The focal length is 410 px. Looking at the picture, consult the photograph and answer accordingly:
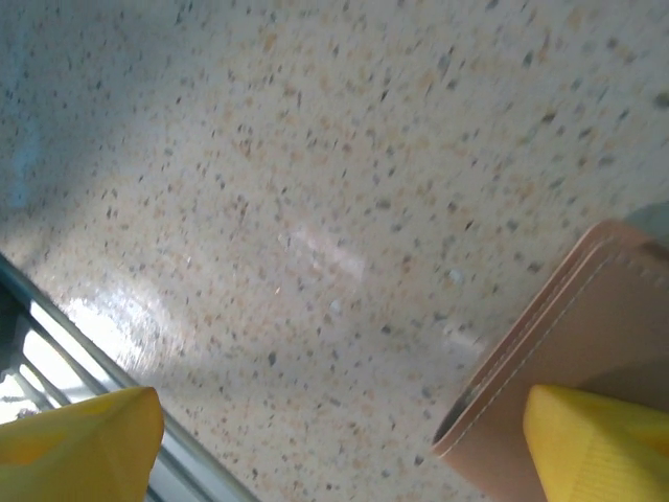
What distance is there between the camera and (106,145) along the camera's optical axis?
175mm

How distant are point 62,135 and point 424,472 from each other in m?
0.208

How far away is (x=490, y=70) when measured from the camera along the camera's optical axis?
10.5 centimetres

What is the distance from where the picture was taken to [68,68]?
178 mm

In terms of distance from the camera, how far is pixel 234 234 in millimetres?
152

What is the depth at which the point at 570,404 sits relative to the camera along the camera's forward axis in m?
0.078

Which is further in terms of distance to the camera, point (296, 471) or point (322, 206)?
point (296, 471)

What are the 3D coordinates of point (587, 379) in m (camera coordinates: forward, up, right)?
(0.091, -0.028, 0.056)

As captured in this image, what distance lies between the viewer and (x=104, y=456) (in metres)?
0.072

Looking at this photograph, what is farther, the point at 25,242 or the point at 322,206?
the point at 25,242

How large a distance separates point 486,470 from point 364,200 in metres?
0.080

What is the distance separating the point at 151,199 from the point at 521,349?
0.147 m

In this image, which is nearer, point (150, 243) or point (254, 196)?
point (254, 196)

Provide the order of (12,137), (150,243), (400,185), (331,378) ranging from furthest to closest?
(12,137), (150,243), (331,378), (400,185)

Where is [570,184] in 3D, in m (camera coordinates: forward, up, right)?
(0.101, 0.018, 0.058)

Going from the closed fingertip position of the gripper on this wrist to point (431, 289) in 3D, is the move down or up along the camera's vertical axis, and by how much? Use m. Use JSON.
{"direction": "up", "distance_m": 0.025}

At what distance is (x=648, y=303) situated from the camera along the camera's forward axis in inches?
3.34

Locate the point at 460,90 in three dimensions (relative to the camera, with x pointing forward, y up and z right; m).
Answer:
(0.109, 0.044, 0.033)

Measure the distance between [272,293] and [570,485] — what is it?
10.3 centimetres

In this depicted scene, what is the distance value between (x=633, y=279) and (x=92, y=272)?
21.0 centimetres

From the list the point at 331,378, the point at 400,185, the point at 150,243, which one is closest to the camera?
the point at 400,185

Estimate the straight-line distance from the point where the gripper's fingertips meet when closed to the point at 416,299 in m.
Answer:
0.044

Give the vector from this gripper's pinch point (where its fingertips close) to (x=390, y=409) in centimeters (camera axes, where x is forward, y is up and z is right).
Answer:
(4.2, -1.6, 1.7)

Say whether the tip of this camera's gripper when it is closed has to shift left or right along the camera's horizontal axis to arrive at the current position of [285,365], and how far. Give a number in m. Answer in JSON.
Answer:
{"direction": "left", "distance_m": 0.020}

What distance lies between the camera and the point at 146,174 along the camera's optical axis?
16.7 centimetres

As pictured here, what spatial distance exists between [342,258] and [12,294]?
0.213 metres

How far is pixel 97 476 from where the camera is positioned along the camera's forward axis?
0.231 feet
